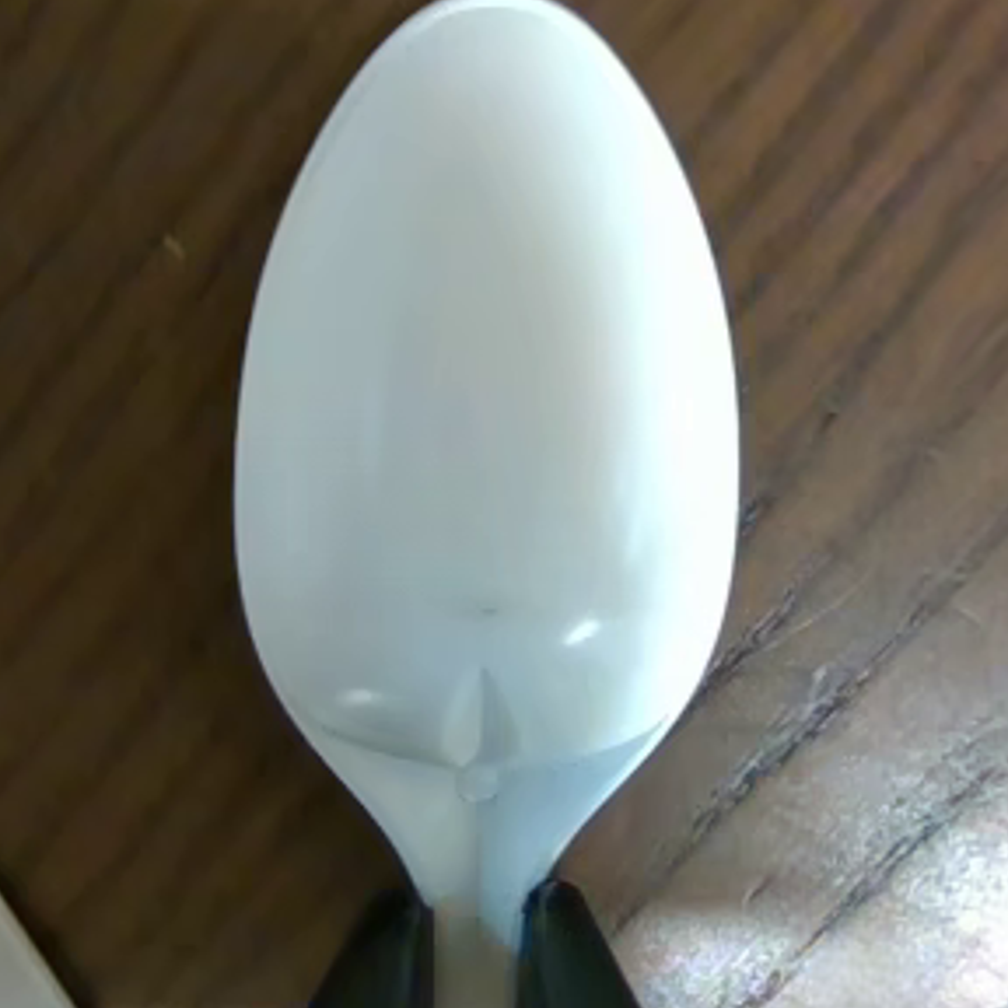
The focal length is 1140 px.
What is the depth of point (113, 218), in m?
0.084
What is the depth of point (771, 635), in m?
0.090
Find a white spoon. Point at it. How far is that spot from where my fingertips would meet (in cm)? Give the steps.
Where the fingertips would meet: pixel (463, 979), depth ≈ 9.5 cm
White spoon: pixel (488, 439), depth ≈ 8.3 cm
Forward = object depth - fingertip depth = 8.3 - 9.5 = -1.2 cm
Right of the fingertips ≈ 0.2 cm
Down from the fingertips ≈ -4.4 cm
Total distance = √(forward² + right² + down²) = √((-1.2)² + 0.2² + (-4.4)²) = 4.6 cm
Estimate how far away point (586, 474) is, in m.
0.083
